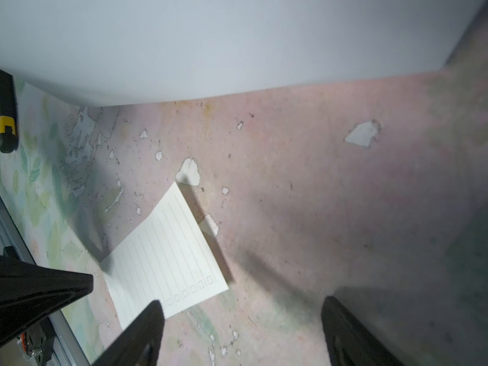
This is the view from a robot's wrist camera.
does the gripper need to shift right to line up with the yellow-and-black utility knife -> No.
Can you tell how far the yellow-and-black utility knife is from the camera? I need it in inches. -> 12.3 inches.
